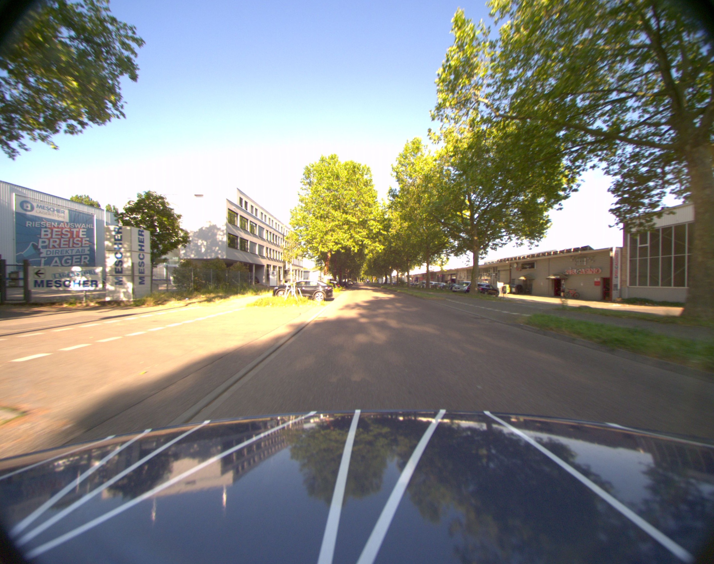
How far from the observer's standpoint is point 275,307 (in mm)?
15224

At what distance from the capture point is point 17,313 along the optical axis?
11.6 metres

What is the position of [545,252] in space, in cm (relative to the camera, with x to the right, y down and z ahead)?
(2499, -438, 3359)

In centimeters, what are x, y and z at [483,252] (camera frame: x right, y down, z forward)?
(1449, -373, 2899)

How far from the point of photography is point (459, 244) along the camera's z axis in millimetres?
30008

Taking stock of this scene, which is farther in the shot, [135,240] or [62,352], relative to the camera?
[135,240]

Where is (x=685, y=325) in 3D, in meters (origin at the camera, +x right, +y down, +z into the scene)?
(8.03, 0.99, 6.16)

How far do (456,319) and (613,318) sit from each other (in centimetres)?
397

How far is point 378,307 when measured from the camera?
1233cm

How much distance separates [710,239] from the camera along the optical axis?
7449mm

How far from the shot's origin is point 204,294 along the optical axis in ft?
63.2

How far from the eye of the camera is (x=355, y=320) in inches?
436

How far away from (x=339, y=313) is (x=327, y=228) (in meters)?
16.4

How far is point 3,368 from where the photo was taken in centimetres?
466

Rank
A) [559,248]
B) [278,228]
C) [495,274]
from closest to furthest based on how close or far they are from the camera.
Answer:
[559,248] < [495,274] < [278,228]

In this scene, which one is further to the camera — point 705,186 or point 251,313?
point 251,313

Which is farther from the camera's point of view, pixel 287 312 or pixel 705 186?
pixel 287 312

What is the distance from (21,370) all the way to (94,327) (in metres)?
5.02

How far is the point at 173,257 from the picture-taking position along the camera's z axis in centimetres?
3544

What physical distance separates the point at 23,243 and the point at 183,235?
31.0m

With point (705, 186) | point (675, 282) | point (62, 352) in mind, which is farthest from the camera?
point (675, 282)

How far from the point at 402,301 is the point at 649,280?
23585 millimetres

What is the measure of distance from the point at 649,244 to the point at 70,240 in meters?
68.3
